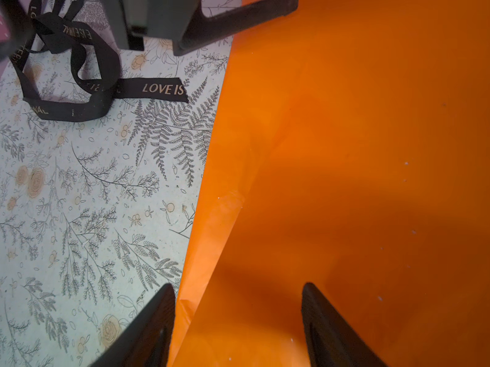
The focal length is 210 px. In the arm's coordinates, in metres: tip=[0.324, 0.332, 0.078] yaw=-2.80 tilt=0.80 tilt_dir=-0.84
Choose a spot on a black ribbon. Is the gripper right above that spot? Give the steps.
Black ribbon: pixel (163, 89)
Going straight down, the gripper lands at: (267, 273)
Offset right in the image: about -0.103 m
Offset up in the image: about 0.168 m
Image right, in the arm's axes = (cos(yaw), sin(yaw)) = (cos(-2.80), sin(-2.80)) = (-0.942, -0.335)
Image up, in the arm's axes = (-sin(yaw), cos(yaw)) = (0.335, -0.942)
Move = offset right * image right + offset up * image up = -0.103 * (-0.942, -0.335) + 0.168 * (0.335, -0.942) = (0.153, -0.124) m
New position = tip + move = (0.324, 0.332) + (0.153, -0.124) = (0.477, 0.208) m
Distance to move = sqrt(0.153^2 + (-0.124)^2) = 0.197 m
Lined up (within 0.02 m)? 0.197 >= 0.02, so no
